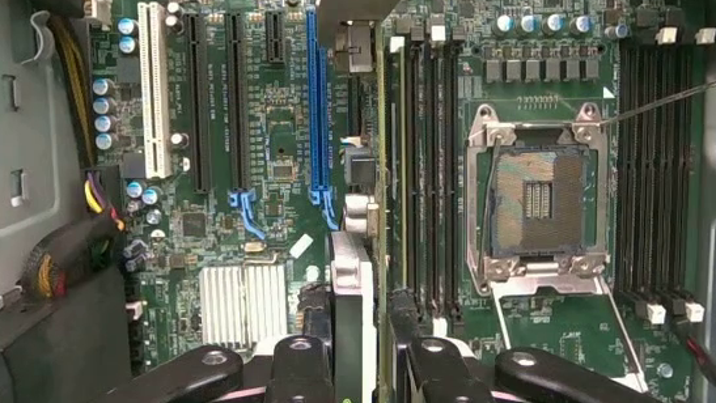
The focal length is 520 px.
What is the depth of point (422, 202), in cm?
27.0
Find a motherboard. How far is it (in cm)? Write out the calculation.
Position in the image: (456, 141)
Endpoints: (99, 154), (697, 148)
Apparent size = sqrt((697 - 99)^2 + (154 - 148)^2) = 598 px
True size ≈ 31.6 cm
Distance from the camera = focal length * true size / apparent size = 520 * 31.6 / 598 = 27.5 cm
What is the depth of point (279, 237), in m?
0.270
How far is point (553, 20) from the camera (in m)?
0.260
